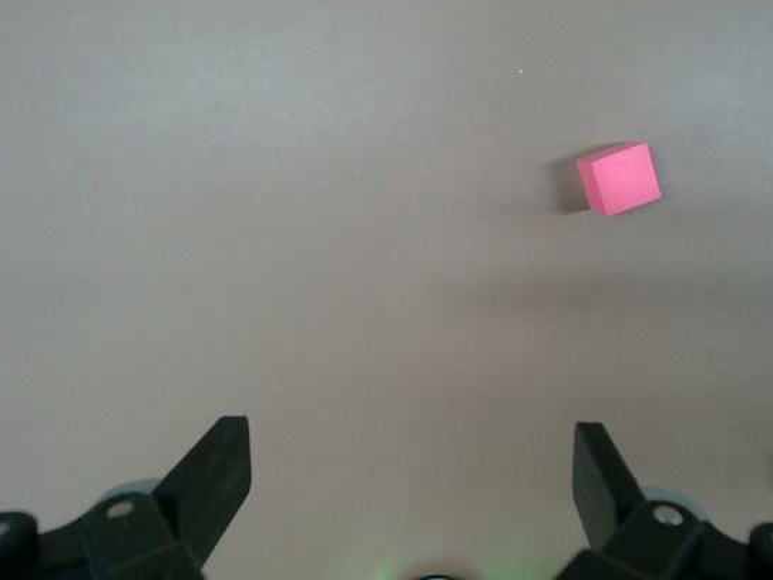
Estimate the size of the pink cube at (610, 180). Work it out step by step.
True size ≈ 6.9 cm
Opposite edges: (586, 189), (652, 167)
Apparent size = √((652 - 586)² + (189 - 167)²) = 70 px
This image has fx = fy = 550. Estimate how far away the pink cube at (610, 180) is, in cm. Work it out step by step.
Depth = focal length × true size / apparent size = 550 × 6.9 / 70 = 54.2 cm
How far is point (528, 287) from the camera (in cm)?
64.1
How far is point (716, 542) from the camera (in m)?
0.104
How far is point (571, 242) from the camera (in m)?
0.633
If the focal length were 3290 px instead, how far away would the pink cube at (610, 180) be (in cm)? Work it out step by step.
Depth = focal length × true size / apparent size = 3290 × 6.9 / 70 = 324.3 cm
